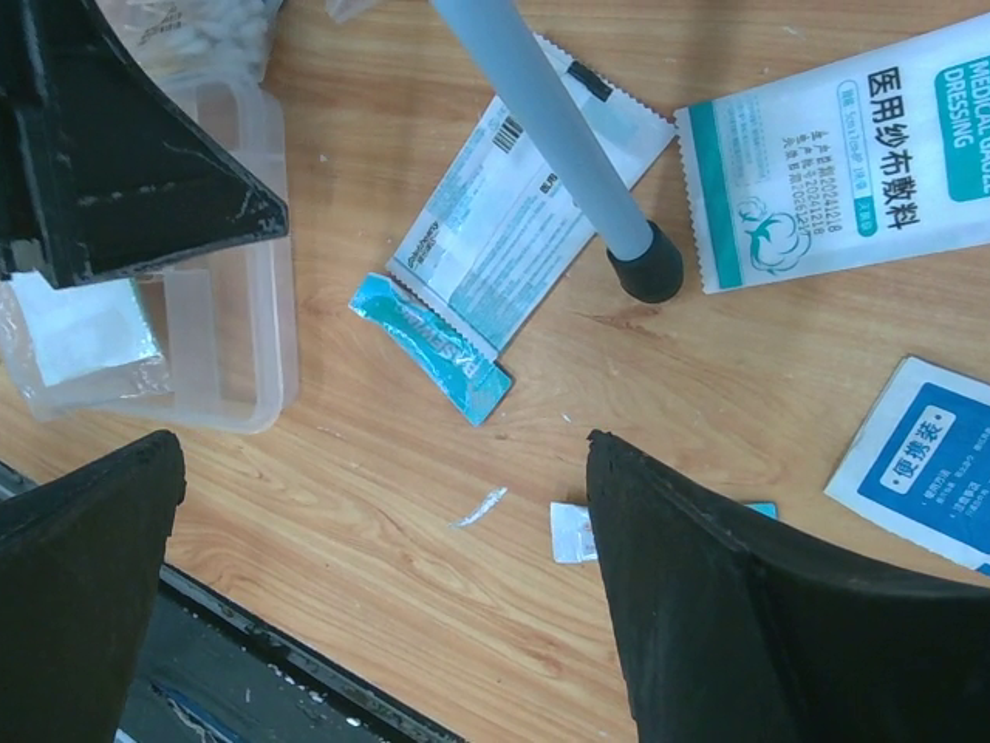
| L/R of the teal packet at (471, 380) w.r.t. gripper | right |
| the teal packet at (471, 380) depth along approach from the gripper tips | 82 mm |
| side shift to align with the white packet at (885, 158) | 141 mm to the right |
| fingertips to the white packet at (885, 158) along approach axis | 82 mm |
